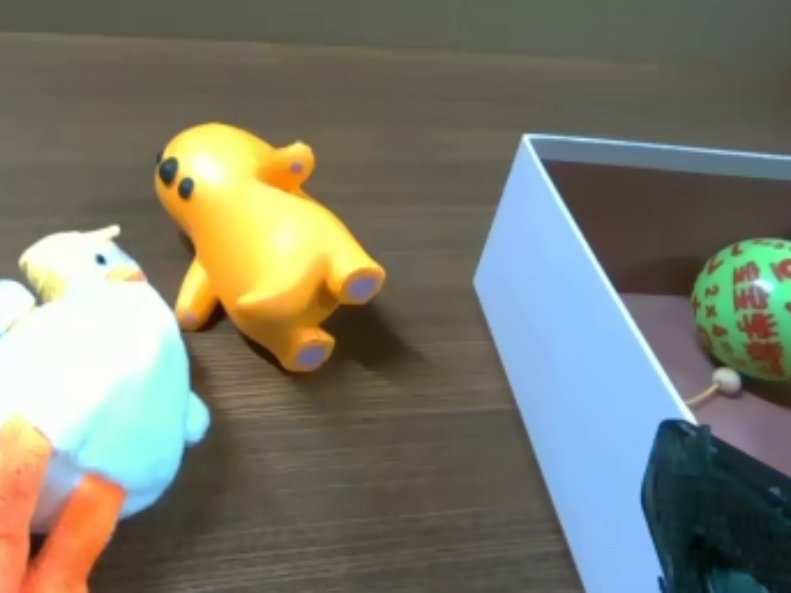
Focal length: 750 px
The gripper must shift which way to line up with the green ball, left or right?
Answer:
right
Say how far the tool tip is from the orange toy at (280, 266). No need to be exact. Spell it out.
Answer:
twenty-one centimetres
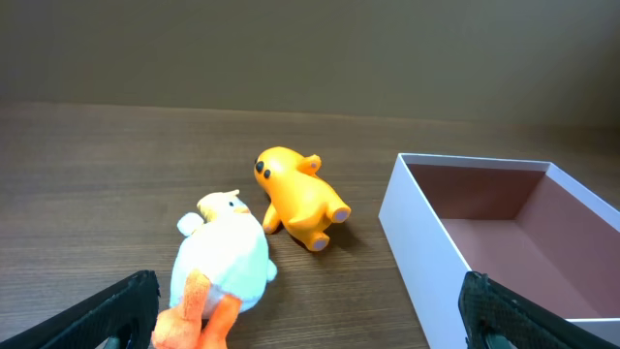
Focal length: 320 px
Say how far the tool tip is from the orange toy at (306, 206). No need to be exact. Spell it out.
Answer:
twenty-one centimetres
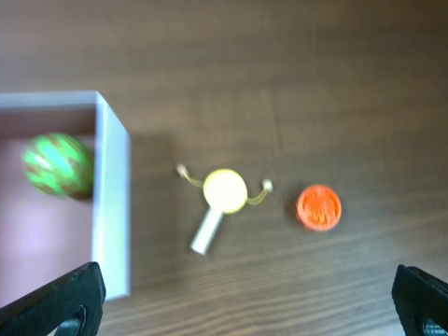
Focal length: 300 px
Say how far the tool tip is from the orange toy. No need to be exact. Spell it out.
Answer:
twenty-seven centimetres
